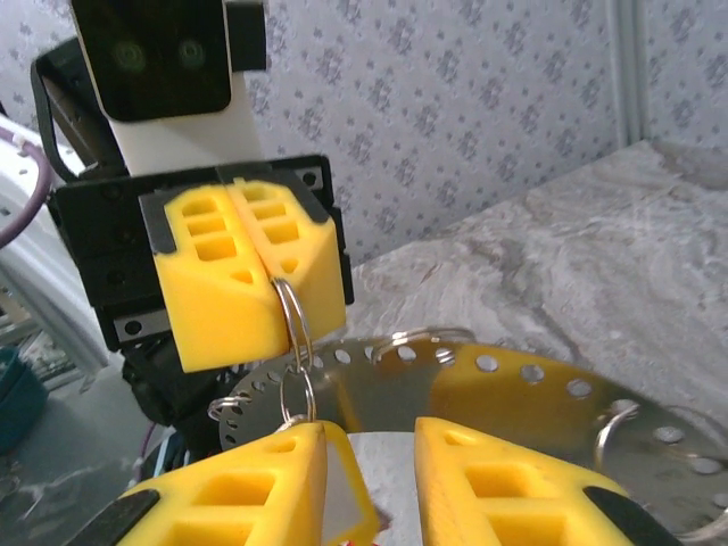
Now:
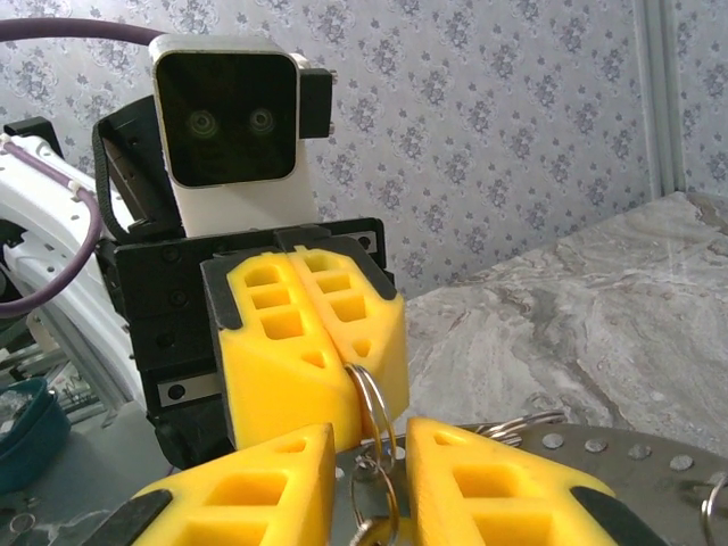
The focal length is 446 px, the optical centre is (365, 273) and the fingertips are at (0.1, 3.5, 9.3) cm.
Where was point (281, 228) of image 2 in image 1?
[223, 164]
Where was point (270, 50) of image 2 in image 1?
out of view
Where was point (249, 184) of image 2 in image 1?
[185, 119]
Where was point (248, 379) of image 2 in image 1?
[184, 299]
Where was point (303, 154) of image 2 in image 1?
[241, 89]
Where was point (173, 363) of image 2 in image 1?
[126, 299]
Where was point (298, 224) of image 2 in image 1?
[240, 161]
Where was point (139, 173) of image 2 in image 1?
[86, 115]
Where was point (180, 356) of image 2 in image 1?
[132, 292]
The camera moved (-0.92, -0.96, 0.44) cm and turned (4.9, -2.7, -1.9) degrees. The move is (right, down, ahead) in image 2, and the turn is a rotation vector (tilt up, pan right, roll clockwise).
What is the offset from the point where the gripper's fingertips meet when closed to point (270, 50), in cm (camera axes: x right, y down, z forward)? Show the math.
In image 1: out of view, so can't triangulate
Estimated depth ≈ 13.5 cm
Right of the camera = (x − centre x) × depth ÷ focal length = (270 − 365) × 13.5 ÷ 446 = -2.9 cm
Down from the camera = (y − centre y) × depth ÷ focal length = (50 − 273) × 13.5 ÷ 446 = -6.8 cm
From the fingertips = (right, down, depth) − fingertips = (-2.9, -6.8, 13.5) − (0.1, 3.5, 9.3) = (-3.0, -10.3, 4.2) cm
Would closing now pinch that exact spot? no
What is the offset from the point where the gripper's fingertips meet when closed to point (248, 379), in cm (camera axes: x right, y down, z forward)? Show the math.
In image 1: (184, 299)
Lens distortion: small
Without the rotation = (184, 299) rotated by (-4.9, 2.7, 1.9) degrees = (205, 331)
Disparity in y = 331 − 379 = -48 px
Pixels from centre = 331 − 273 = 58 px
Depth = (focal length × move down − pixels from centre × move ahead) ÷ disparity = (446 × (-0.96) − 58 × 0.44) ÷ (-48) = (-428.16 − 25.52) ÷ (-48) = -453.68 ÷ (-48) = 9.5 cm
Right of the camera = (x − centre x) × depth ÷ focal length = (248 − 365) × 9.5 ÷ 446 = -2.5 cm
Down from the camera = (y − centre y) × depth ÷ focal length = (379 − 273) × 9.5 ÷ 446 = 2.3 cm
From the fingertips = (right, down, depth) − fingertips = (-2.5, 2.3, 9.5) − (0.1, 3.5, 9.3) = (-2.6, -1.2, 0.2) cm
Would closing now pinch that exact spot? maybe
